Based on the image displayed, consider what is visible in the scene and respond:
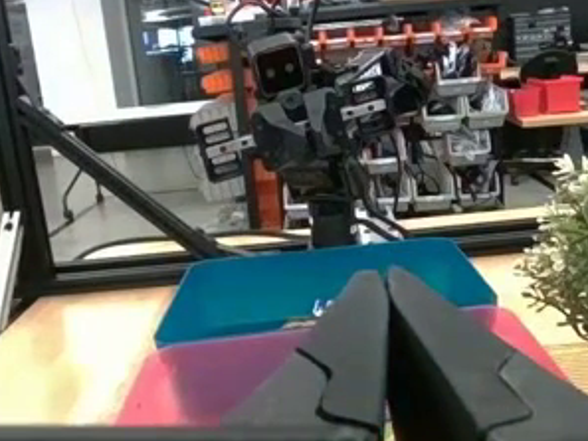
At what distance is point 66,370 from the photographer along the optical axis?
0.593 metres

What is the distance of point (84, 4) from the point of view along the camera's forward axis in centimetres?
445.9

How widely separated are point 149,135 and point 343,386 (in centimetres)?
373.2

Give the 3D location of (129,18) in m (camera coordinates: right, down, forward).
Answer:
(-1.169, -1.442, 4.550)

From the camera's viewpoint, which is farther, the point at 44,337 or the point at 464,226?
the point at 464,226

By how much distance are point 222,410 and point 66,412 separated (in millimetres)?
146

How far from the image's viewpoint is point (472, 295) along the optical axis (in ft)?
1.733

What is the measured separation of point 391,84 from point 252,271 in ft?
0.736

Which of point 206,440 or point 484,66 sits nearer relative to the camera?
point 206,440

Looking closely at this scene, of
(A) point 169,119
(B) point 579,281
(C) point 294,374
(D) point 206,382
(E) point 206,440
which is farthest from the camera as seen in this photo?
(A) point 169,119

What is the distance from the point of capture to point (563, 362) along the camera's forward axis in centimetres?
50.2

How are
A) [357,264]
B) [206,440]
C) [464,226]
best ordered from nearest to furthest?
1. [206,440]
2. [357,264]
3. [464,226]

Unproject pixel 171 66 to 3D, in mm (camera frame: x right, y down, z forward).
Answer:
(-872, -1104, 4566)

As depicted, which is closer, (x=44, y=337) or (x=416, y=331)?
(x=416, y=331)

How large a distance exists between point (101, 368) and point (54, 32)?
445.0 cm

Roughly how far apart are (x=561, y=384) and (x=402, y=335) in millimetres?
23

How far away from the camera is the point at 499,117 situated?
2.200 metres

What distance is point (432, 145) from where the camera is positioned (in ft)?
7.738

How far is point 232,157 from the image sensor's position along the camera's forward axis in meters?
0.595

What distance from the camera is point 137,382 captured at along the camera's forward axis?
43.3cm

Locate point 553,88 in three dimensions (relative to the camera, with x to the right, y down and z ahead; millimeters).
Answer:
(960, -490, 2313)

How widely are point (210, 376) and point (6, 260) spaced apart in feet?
1.249

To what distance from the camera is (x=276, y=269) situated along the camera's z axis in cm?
63.0
